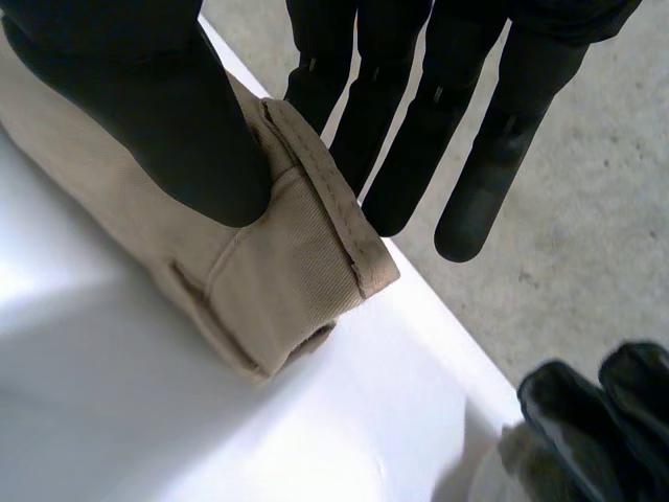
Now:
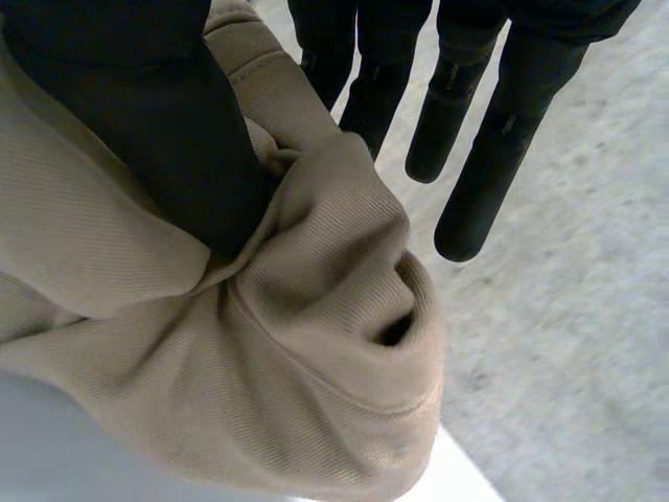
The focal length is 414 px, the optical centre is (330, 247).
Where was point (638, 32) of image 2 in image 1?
out of view
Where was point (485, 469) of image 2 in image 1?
[406, 249]
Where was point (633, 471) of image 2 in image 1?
[517, 244]
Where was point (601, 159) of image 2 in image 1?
out of view
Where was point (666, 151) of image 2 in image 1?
out of view
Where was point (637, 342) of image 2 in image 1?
[543, 141]
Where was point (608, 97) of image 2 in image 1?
out of view
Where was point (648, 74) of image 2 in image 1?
out of view
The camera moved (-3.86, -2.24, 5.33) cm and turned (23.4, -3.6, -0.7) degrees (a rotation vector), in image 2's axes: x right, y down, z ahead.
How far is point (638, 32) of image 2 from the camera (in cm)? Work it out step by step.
Match in image 1: out of view, so can't triangulate
Estimated depth ≈ 50.6 cm
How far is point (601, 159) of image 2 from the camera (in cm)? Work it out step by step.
Match in image 1: out of view, so can't triangulate
Estimated depth ≈ 49.2 cm
